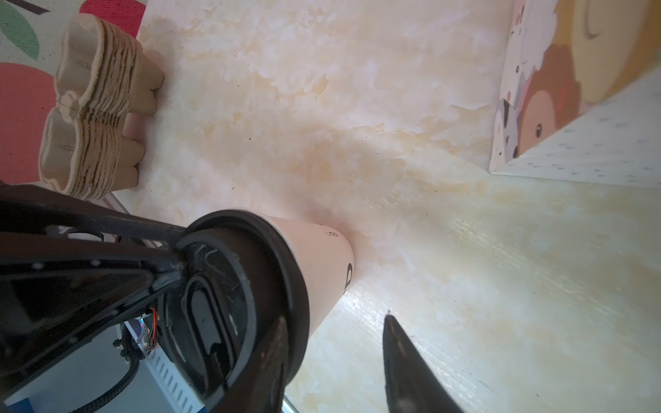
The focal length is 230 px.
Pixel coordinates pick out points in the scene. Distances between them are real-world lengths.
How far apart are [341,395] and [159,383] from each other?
0.868 feet

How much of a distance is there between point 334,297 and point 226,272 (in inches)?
2.83

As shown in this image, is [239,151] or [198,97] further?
[198,97]

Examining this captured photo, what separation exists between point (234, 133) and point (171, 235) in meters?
0.177

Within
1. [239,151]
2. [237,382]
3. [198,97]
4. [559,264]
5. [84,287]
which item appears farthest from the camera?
[198,97]

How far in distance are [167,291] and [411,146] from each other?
0.190 metres

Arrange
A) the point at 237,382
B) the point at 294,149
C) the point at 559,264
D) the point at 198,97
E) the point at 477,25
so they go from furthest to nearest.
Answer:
the point at 198,97 → the point at 294,149 → the point at 477,25 → the point at 559,264 → the point at 237,382

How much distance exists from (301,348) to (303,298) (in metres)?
0.021

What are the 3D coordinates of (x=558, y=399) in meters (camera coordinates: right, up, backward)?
(0.146, -0.124, -0.151)

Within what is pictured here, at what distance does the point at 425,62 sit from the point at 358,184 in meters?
0.112

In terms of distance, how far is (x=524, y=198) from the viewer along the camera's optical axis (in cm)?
16.4

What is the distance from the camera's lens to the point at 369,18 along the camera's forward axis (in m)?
0.220

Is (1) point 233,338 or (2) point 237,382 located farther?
(1) point 233,338

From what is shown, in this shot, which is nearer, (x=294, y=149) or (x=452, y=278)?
(x=452, y=278)

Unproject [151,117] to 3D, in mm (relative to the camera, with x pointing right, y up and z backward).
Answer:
(-278, 112, -351)

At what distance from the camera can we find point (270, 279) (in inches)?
3.87

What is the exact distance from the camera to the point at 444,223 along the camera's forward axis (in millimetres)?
184

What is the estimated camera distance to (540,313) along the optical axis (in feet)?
0.515

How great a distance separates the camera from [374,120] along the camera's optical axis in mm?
212

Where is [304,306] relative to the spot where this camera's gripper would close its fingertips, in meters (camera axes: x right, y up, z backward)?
(-0.012, 0.004, -0.009)

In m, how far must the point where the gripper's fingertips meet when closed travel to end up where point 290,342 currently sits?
0.019

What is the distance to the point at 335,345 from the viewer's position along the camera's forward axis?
0.213 meters

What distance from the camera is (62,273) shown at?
91 mm

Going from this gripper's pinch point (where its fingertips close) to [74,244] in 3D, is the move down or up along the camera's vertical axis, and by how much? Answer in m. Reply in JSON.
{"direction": "up", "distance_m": 0.032}

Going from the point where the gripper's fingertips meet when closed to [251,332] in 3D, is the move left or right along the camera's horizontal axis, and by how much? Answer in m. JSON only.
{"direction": "left", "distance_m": 0.031}

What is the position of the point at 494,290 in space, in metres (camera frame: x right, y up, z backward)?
(0.116, -0.064, -0.168)

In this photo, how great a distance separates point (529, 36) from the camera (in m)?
0.110
